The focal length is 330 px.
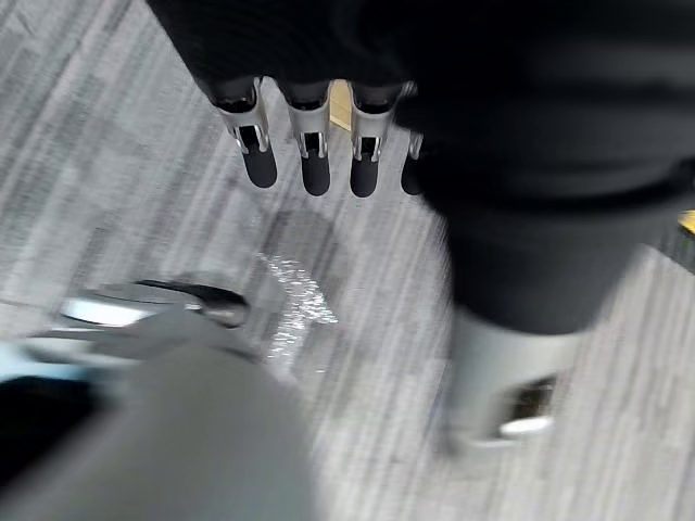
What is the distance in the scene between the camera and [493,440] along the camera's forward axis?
0.519 ft

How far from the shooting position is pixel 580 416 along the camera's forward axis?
782 millimetres

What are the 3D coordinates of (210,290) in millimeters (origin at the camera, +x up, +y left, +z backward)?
(-36, 265, -593)

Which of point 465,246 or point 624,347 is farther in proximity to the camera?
point 624,347

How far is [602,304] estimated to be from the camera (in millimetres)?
116

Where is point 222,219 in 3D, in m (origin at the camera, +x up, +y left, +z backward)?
(0.093, 0.248, -0.605)

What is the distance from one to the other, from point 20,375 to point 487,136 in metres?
0.222

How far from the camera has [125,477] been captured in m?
0.137

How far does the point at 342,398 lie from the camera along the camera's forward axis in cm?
65.6

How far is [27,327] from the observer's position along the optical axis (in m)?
0.544

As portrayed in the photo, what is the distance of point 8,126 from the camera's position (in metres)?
0.540

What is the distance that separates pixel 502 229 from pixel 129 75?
2.407 ft

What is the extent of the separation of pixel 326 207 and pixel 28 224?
0.502 meters

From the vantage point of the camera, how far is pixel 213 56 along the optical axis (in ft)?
0.243

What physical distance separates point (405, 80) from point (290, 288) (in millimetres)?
588

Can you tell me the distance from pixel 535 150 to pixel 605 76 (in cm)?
1.8

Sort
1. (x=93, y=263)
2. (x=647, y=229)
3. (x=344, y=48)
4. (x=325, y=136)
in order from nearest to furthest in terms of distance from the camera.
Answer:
1. (x=344, y=48)
2. (x=647, y=229)
3. (x=325, y=136)
4. (x=93, y=263)

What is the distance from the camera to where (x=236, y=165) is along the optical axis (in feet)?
2.016

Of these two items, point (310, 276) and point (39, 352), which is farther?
point (310, 276)

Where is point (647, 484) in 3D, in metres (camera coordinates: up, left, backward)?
(-0.544, -0.737, -0.822)

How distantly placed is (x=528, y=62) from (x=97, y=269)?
69.7 cm

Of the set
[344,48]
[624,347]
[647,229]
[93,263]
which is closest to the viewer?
[344,48]

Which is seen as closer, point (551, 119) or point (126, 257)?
point (551, 119)
